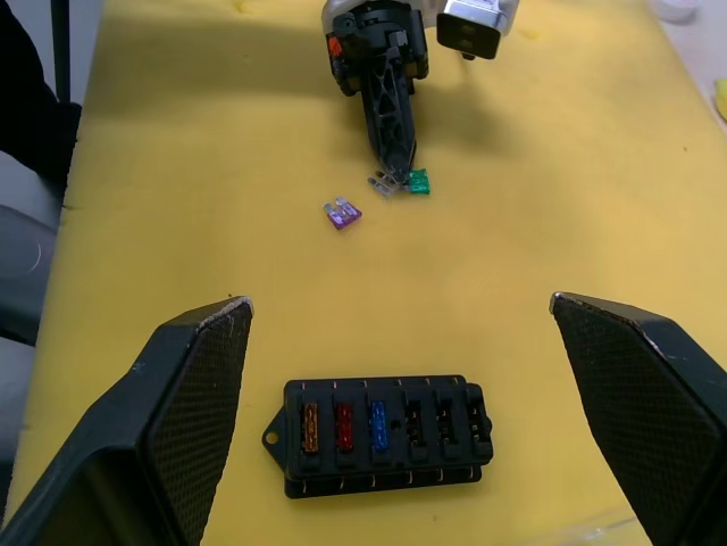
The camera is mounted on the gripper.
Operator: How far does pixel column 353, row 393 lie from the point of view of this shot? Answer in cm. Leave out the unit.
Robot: 20.2
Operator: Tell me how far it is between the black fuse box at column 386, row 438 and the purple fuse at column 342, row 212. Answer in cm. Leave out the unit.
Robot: 13.7
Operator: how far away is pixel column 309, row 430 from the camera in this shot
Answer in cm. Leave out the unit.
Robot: 18.9
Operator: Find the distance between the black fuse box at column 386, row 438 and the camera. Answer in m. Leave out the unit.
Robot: 0.193
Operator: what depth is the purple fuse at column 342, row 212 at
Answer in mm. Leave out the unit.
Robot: 275
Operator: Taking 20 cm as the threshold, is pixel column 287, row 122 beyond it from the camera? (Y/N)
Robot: Y
